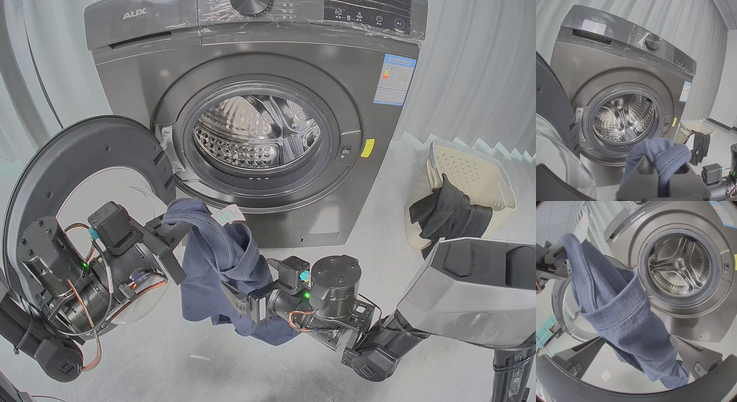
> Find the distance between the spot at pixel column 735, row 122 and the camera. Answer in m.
1.302
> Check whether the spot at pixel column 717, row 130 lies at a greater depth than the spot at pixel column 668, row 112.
Yes
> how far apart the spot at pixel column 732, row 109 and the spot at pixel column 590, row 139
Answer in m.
2.638
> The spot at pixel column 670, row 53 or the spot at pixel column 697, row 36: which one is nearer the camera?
spot at pixel column 670, row 53
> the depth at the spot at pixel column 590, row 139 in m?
0.323
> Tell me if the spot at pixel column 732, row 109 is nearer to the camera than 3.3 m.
Yes
